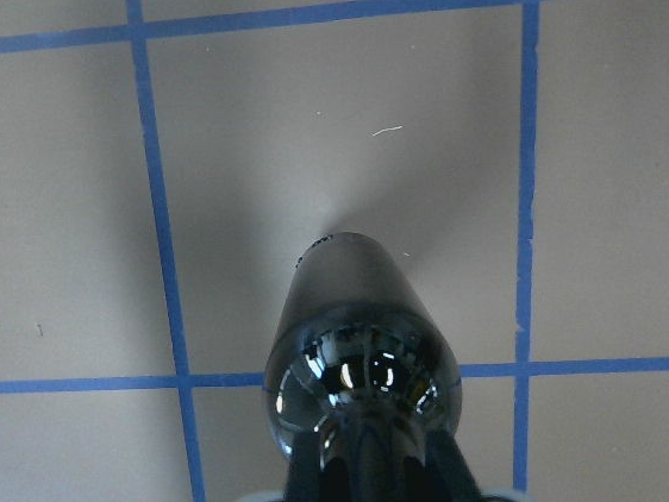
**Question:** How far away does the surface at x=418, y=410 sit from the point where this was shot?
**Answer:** The depth is 172 mm.

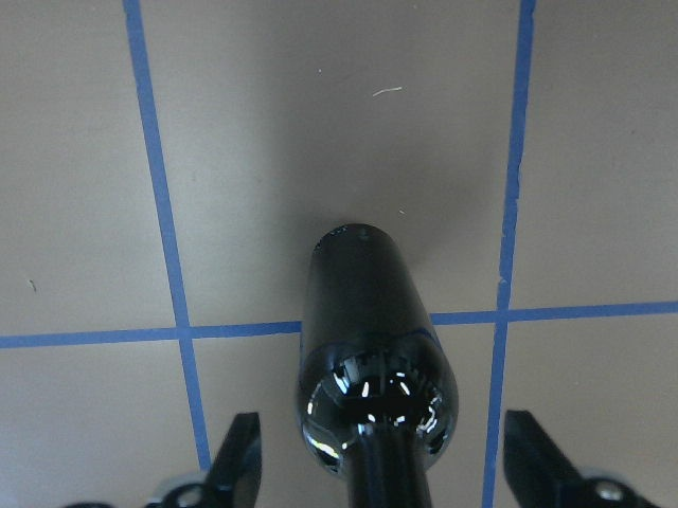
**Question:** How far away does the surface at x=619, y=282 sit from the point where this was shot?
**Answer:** The depth is 365 mm.

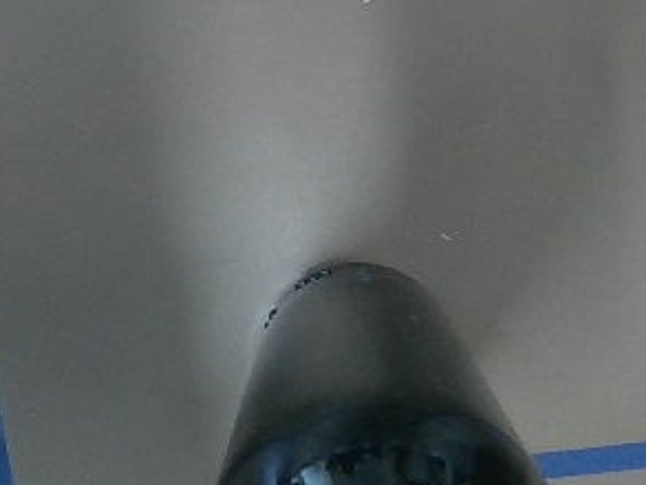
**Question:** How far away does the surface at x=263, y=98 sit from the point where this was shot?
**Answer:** The depth is 330 mm.

